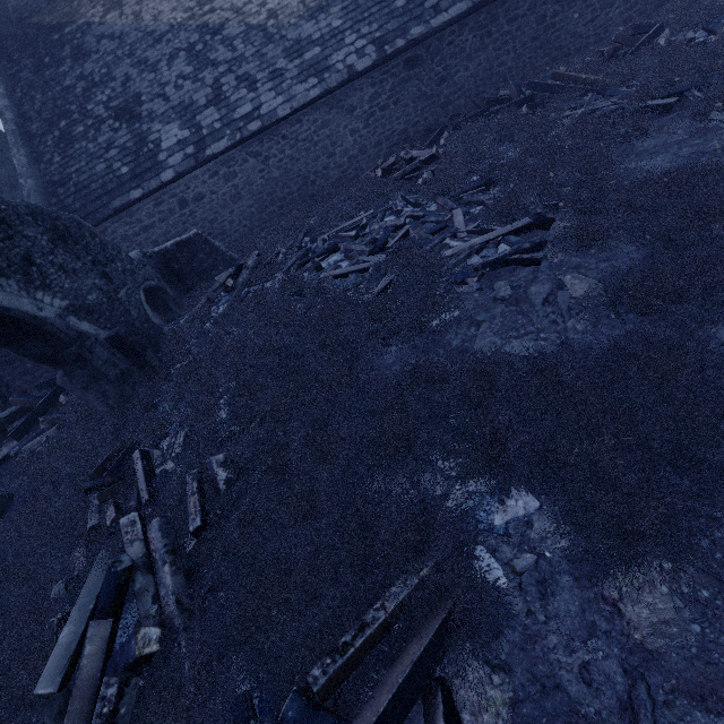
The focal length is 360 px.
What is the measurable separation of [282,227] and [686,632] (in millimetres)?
11510

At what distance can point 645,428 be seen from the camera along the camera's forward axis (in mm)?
3107

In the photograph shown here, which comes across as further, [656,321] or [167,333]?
[167,333]

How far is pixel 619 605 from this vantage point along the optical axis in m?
2.56

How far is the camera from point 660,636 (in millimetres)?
2367

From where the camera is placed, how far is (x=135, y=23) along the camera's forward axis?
11.8 meters

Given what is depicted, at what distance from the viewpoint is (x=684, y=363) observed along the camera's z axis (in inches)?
131

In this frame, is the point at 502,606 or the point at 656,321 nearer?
the point at 502,606

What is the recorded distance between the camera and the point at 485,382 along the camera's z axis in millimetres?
4312

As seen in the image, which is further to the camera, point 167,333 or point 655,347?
point 167,333

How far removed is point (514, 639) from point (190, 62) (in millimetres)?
15792

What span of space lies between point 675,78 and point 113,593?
43.3 feet

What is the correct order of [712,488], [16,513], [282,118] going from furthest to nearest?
[282,118] > [16,513] > [712,488]

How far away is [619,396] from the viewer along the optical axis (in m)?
3.29

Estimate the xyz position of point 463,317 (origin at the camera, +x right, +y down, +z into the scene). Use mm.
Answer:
(1533, -676, 5480)

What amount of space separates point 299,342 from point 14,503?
6564mm

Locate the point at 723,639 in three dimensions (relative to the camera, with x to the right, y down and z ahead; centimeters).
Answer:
(230, 177, 231)

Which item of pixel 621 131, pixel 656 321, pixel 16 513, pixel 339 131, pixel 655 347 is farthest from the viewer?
pixel 339 131

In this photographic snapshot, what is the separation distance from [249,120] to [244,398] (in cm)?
955

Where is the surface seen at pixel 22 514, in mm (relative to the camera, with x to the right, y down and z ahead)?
(-5620, 2515, 5984)

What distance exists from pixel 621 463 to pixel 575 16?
15.0 metres

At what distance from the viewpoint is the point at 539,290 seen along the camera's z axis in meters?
5.19

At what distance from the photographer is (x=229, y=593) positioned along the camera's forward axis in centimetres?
353
